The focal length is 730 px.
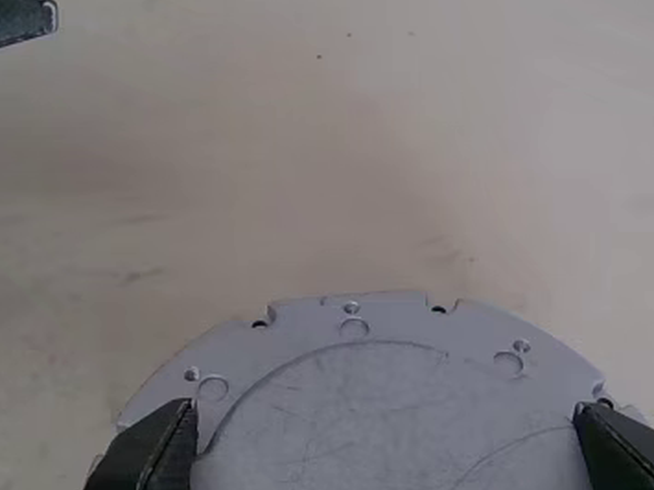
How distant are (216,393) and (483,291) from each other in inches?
3.67

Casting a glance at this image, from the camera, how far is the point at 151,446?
0.282ft

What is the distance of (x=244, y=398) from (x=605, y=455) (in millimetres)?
48

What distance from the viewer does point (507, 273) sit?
0.608 feet

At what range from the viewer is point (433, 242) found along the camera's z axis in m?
0.19

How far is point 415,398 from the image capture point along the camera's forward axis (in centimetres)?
10.2

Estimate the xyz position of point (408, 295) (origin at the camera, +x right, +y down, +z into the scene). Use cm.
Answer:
(1.3, 0.8, 12.2)

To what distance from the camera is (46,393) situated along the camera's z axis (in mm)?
150

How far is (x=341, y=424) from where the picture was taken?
0.323 feet

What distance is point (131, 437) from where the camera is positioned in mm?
89

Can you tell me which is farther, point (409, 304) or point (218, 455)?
point (409, 304)

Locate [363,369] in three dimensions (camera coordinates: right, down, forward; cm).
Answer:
(0.5, 1.8, 10.5)

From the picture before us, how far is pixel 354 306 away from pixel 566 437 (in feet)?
0.13

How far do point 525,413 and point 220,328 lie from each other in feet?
0.16

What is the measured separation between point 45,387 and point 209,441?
0.227 feet

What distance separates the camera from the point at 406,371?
10.6 centimetres

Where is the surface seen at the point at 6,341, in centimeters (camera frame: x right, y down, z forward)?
(-7.2, 2.2, 16.0)

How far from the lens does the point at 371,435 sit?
3.83 inches
